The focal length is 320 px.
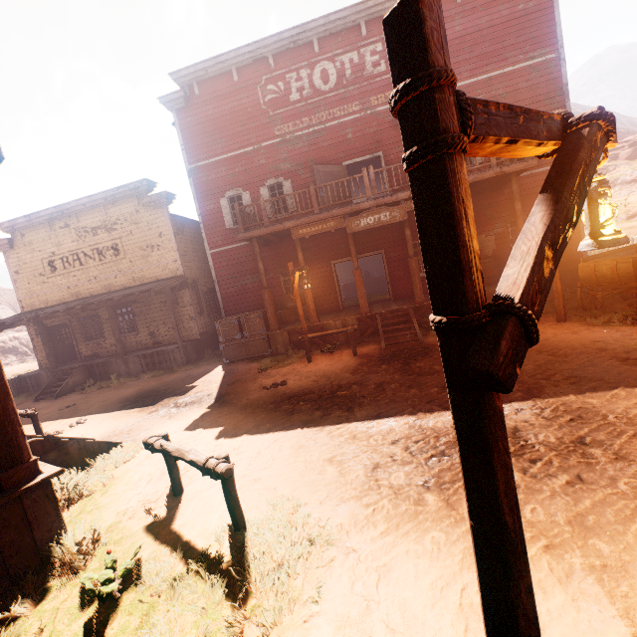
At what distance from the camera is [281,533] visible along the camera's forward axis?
3.36 metres

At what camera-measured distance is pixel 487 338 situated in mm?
1153

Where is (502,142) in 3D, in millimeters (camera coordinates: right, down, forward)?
(770, -737, 1336)

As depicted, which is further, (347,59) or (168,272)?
(168,272)

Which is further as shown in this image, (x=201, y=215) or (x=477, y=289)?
(x=201, y=215)

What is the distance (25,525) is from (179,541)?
5.63 ft

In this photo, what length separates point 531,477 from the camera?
135 inches

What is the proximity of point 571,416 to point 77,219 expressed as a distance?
20.7 metres

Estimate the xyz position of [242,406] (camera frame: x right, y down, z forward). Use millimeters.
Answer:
(-1816, 2101, 7598)

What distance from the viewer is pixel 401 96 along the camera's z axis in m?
1.12

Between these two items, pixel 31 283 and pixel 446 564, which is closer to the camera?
pixel 446 564

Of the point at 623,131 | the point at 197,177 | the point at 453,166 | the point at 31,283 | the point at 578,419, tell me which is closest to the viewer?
the point at 453,166

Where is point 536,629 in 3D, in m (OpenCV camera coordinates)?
(0.96, 1.37, 1.40)

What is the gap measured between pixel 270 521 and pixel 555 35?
18134 millimetres

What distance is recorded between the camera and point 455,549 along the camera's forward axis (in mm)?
2775

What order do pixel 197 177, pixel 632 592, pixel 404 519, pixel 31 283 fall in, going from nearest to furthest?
pixel 632 592 < pixel 404 519 < pixel 197 177 < pixel 31 283

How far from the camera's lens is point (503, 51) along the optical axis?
12359mm

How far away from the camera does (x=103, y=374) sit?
15.1 meters

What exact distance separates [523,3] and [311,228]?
11837mm

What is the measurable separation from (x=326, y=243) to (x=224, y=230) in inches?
196

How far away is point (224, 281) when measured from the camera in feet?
51.1

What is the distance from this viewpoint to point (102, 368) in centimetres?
1503

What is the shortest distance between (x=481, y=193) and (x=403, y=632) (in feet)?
47.8
